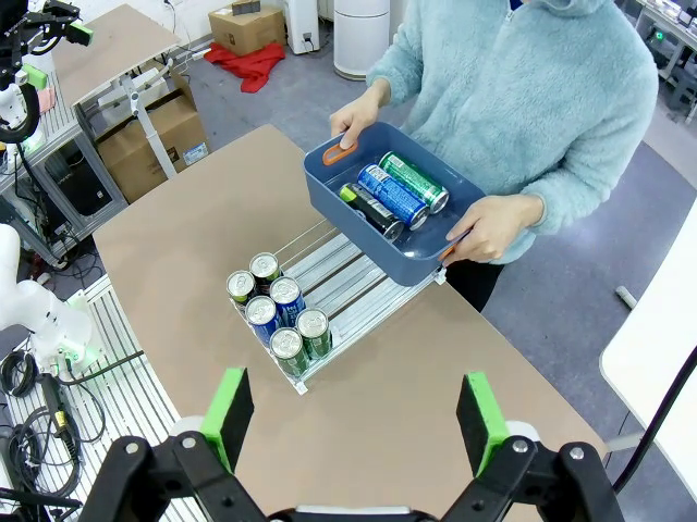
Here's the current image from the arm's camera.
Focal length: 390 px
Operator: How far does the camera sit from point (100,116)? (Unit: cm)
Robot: 209.5
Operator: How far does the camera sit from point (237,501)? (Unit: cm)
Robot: 7.4
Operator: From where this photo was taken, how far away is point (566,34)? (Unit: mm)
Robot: 426
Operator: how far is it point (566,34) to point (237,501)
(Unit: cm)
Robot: 62.9
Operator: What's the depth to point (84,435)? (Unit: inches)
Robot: 30.2
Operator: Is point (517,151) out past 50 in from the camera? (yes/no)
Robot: No.
